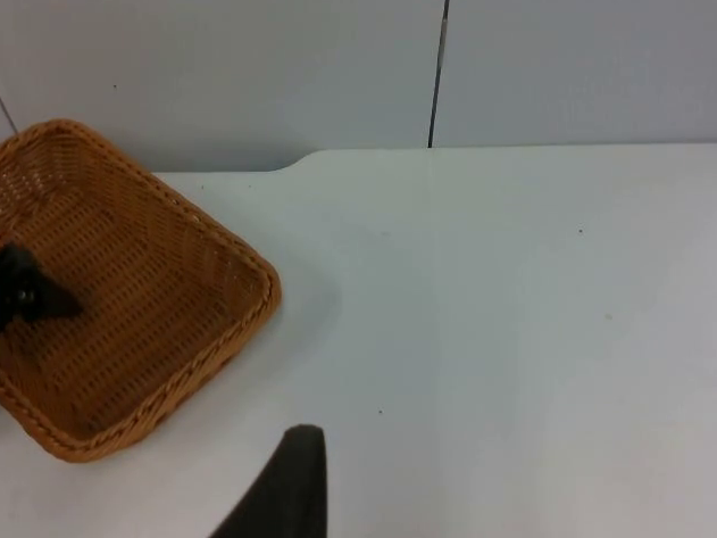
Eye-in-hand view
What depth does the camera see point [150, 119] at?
~26.0 inches.
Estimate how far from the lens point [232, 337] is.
~19.2 inches.
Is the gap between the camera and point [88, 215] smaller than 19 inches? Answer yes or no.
No.
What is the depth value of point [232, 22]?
~22.6 inches.
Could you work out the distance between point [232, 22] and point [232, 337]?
~10.4 inches.
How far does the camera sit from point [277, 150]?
~27.2 inches.
